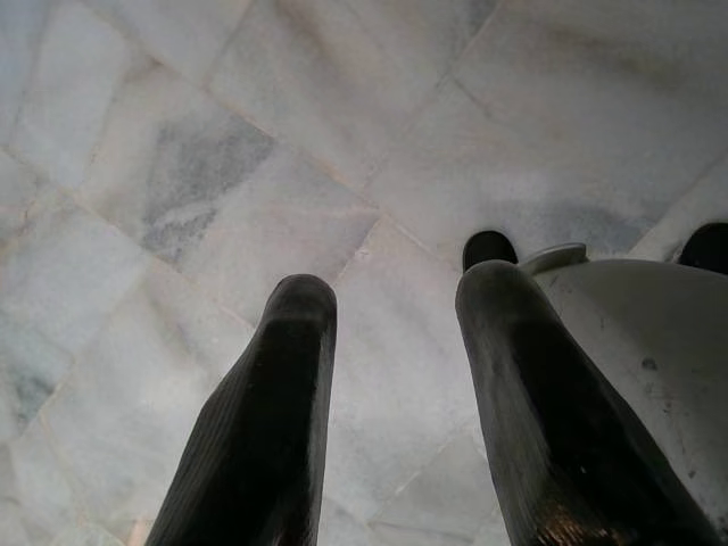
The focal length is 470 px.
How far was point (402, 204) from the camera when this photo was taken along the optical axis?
617mm

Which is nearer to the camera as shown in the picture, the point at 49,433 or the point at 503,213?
the point at 503,213

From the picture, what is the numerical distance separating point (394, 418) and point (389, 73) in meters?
0.472

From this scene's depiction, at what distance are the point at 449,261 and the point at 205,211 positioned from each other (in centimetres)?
35.5

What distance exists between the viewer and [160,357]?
28.13 inches

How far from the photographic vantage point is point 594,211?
578 millimetres

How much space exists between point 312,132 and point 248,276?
0.222 meters

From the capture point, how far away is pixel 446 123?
23.60 inches

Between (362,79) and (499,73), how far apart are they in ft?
0.589

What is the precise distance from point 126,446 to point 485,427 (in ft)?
2.684

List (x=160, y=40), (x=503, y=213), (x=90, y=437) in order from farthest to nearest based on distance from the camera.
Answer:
(x=90, y=437) → (x=160, y=40) → (x=503, y=213)

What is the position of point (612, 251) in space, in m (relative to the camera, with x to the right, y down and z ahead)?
(0.307, -0.025, 0.578)

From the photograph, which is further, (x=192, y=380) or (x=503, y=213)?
(x=192, y=380)

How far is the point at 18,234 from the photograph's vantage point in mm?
743

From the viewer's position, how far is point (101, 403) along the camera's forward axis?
748 mm

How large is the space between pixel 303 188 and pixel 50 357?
0.516 m

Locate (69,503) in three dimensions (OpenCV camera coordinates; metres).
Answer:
(-0.496, 0.386, 0.769)

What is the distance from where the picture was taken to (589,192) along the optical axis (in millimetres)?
577

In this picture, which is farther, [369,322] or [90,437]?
[90,437]

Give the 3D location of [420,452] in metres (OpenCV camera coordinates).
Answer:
(0.074, 0.253, 0.650)

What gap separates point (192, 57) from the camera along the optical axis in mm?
665

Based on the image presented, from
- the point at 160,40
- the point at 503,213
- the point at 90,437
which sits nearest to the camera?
the point at 503,213

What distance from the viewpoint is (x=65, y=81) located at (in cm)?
71.3
